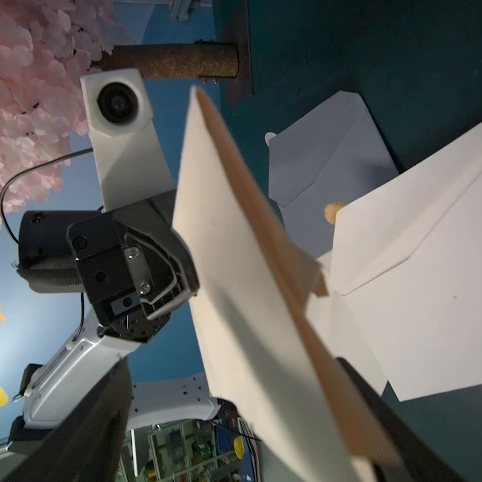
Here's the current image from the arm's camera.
Query: Panning which way, right or left, would be a mistake if you want the envelope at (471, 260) centred in the shot?
(a) right
(b) left
Result: b
Query: Hooking the envelope and towing it leftward across the picture would take it which way, away from the centre or toward the centre?
(a) toward the centre
(b) away from the centre
Result: a
